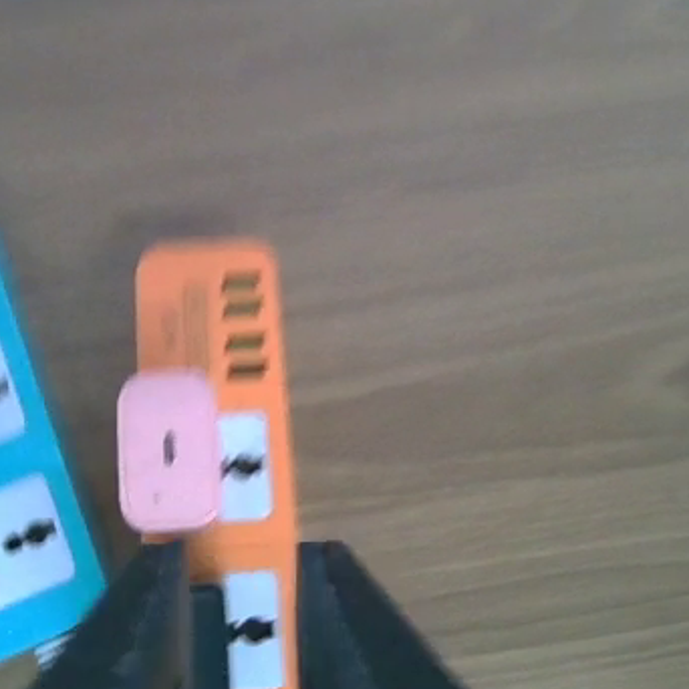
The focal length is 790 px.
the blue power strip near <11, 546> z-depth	10 inches.
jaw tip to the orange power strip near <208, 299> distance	7 inches.
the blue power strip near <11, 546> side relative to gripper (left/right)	Left.
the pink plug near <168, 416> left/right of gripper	Left.
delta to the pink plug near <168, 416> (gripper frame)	1 inch left, 2 inches down, 4 inches forward.
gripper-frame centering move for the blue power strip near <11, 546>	3 inches left, 4 inches down.
